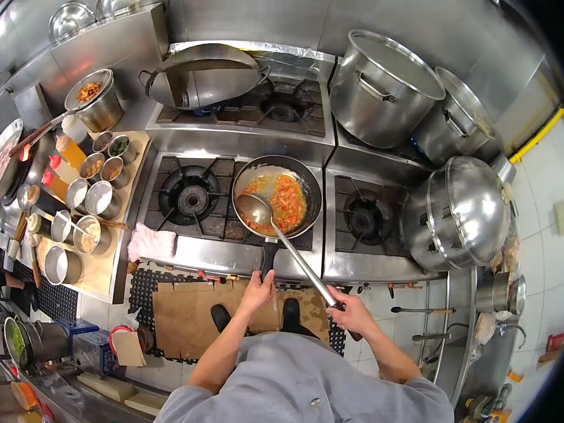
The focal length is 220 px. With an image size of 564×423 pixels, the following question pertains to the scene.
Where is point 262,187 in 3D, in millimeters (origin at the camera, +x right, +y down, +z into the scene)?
(-67, -83, 755)

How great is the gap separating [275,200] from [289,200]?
0.157 feet

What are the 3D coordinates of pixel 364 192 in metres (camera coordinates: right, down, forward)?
(0.344, -0.077, 0.863)

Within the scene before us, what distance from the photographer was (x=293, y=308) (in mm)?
1306

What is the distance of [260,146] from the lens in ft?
2.712

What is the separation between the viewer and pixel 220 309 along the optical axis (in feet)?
3.988

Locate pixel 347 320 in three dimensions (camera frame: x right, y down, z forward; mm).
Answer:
(147, 229, 410)

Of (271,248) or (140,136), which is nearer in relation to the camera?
(271,248)

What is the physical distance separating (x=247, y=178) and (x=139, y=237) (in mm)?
428

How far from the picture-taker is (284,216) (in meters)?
0.730

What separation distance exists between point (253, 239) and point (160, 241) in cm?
31.5

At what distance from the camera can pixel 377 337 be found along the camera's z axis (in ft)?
1.248

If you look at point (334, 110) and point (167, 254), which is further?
point (334, 110)

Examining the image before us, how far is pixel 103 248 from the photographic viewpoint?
537 mm

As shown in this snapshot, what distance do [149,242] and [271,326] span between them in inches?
36.87

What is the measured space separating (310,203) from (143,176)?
2.151 feet

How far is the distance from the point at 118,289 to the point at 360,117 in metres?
1.004

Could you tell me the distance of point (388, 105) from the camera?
583 millimetres

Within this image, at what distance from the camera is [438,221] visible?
58.4 centimetres

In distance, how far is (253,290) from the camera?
0.491 meters
